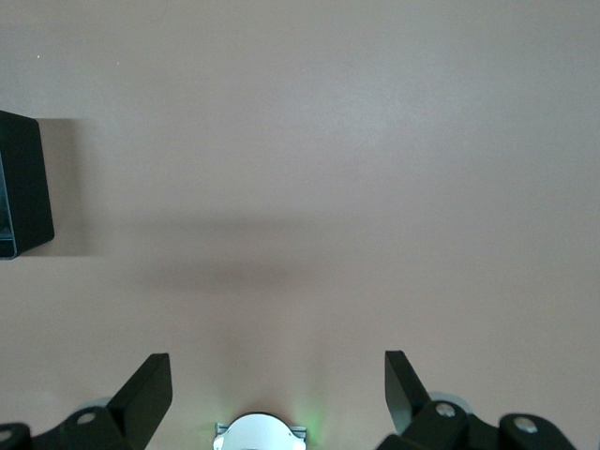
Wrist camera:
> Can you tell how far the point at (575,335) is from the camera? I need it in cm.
Its depth is about 67.0 cm.
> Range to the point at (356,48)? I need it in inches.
It's 23.4 in away.
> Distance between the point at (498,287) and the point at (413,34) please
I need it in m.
I'd say 0.465 m.
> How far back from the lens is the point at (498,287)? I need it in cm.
Estimated at 65.9 cm.
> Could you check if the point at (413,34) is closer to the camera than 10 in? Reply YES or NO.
NO.
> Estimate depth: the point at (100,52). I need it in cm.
61.3 cm or so.
